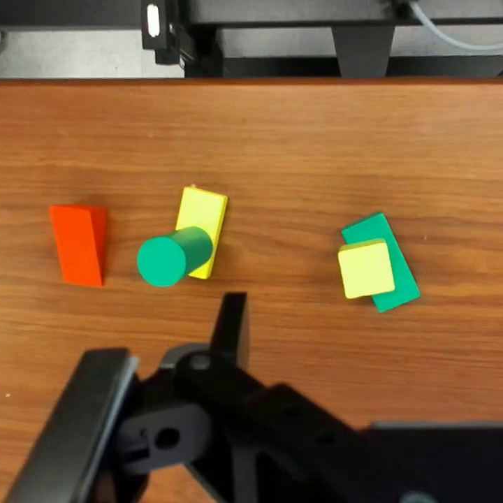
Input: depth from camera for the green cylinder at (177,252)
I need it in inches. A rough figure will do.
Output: Roughly 12 inches.
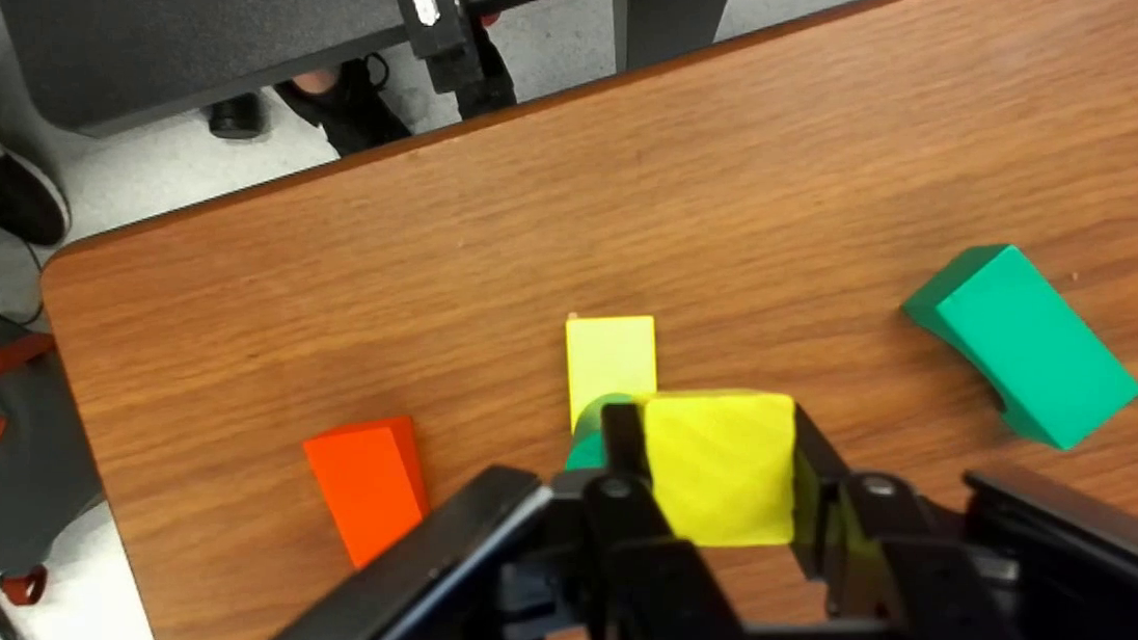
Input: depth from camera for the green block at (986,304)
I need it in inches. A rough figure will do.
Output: Roughly 9 inches.
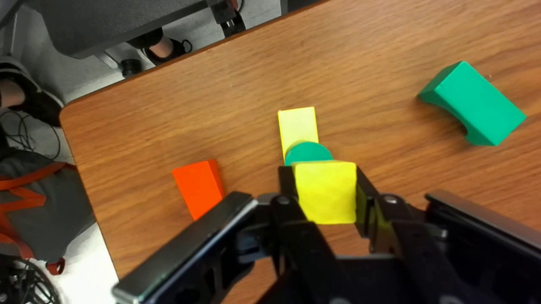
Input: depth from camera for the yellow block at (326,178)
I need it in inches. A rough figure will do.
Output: Roughly 6 inches.
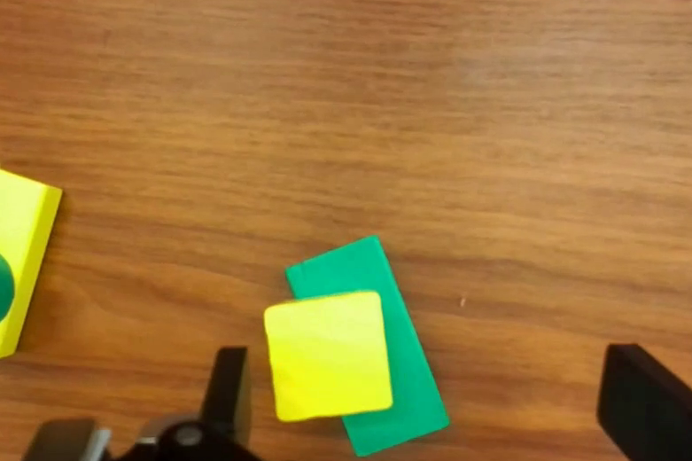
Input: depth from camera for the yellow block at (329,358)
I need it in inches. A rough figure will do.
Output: Roughly 7 inches.
